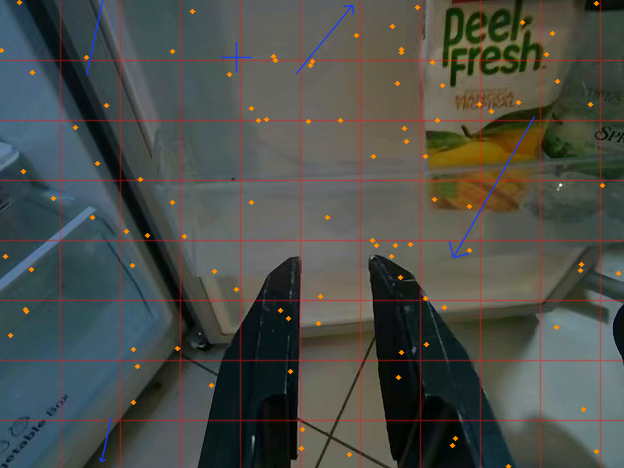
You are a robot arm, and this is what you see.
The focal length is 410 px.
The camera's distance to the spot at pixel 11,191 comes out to 17 inches.
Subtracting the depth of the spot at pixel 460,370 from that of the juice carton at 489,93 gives 7 inches.
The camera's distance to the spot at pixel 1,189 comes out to 17 inches.
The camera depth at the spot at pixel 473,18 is 9 inches.
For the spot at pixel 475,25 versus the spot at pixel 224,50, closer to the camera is the spot at pixel 475,25.
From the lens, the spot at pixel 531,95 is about 10 inches away.
